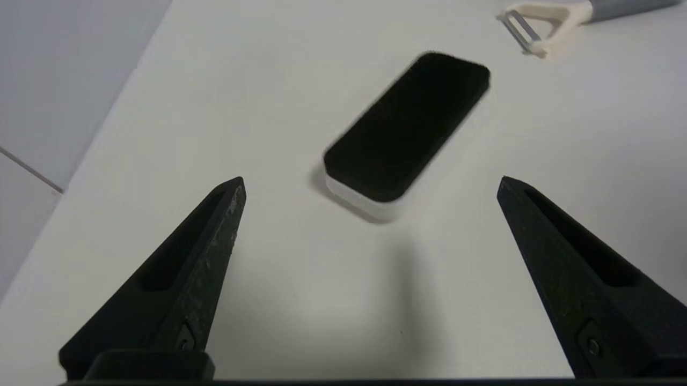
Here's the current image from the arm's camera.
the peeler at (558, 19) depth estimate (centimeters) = 29.0
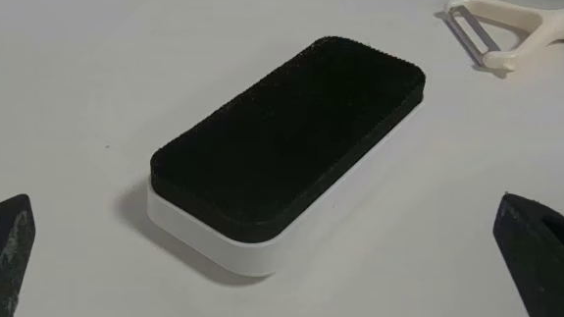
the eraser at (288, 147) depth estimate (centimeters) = 23.4
